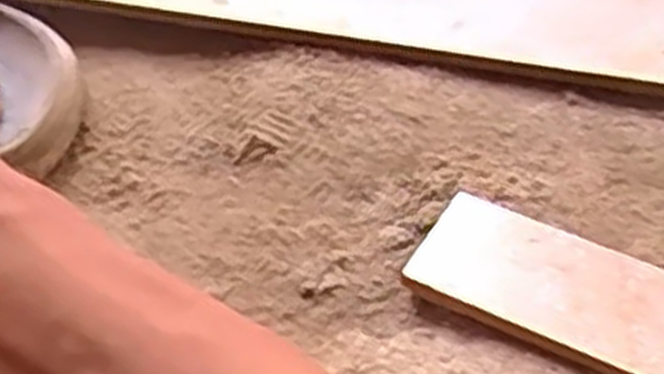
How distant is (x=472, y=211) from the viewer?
37.8cm

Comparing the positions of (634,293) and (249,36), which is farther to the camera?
(249,36)

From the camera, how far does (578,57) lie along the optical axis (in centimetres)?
42.8

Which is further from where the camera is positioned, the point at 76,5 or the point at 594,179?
the point at 76,5

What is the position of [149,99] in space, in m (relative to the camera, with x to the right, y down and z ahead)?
(-0.078, -0.038, 0.454)

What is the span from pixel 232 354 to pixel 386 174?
206 millimetres

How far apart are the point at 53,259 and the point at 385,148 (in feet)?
0.677

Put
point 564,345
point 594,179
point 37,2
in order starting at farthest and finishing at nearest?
point 37,2
point 594,179
point 564,345

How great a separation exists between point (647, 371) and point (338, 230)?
0.129m

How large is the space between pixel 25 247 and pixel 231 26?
252mm

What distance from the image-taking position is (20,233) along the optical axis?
0.755 ft

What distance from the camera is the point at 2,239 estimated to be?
230mm

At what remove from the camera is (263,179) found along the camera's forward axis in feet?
1.357

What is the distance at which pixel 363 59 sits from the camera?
1.470 ft

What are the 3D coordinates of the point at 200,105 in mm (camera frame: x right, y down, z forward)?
(-55, -35, 447)

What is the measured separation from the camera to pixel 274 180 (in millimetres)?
412

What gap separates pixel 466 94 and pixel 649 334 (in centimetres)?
14.1

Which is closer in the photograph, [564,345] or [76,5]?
[564,345]

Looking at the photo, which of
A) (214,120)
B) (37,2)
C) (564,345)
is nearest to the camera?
(564,345)

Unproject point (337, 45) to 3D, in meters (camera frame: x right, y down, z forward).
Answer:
(0.003, -0.062, 0.451)

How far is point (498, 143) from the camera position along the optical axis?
1.347 ft

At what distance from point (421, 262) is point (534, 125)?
9.1cm

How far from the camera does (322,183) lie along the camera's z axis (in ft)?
1.337
